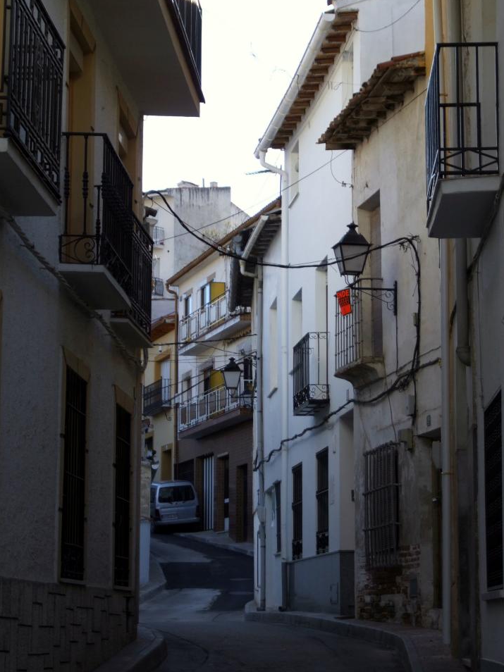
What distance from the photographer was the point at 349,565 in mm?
17903

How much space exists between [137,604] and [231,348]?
2681 centimetres

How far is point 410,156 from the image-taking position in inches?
597

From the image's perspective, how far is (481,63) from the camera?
30.6ft

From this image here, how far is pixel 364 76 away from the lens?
17.7 m

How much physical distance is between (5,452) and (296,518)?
1423 centimetres

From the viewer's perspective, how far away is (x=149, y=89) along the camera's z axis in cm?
1340

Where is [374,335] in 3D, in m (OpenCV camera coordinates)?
(1.72, 0.00, 16.76)

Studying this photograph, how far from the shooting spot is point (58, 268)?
31.8ft

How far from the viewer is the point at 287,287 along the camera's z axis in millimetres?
22740

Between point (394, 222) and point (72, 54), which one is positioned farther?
point (394, 222)

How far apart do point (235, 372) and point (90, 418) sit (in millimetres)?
13254

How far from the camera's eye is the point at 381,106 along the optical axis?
16.0 metres

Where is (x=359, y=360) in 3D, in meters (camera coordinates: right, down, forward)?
(1.43, 0.32, 15.87)

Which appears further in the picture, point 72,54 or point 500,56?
point 72,54

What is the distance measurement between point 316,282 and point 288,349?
2.44 m

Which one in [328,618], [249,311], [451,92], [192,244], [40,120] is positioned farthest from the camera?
[192,244]

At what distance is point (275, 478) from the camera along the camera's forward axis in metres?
23.9

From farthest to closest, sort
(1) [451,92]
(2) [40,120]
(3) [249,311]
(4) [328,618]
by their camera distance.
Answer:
(3) [249,311] > (4) [328,618] > (1) [451,92] > (2) [40,120]

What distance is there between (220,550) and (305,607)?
55.0 feet

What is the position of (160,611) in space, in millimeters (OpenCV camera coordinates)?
(-1813, 5447, 23653)

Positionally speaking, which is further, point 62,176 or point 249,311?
point 249,311

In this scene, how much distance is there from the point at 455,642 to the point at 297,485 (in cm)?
1136
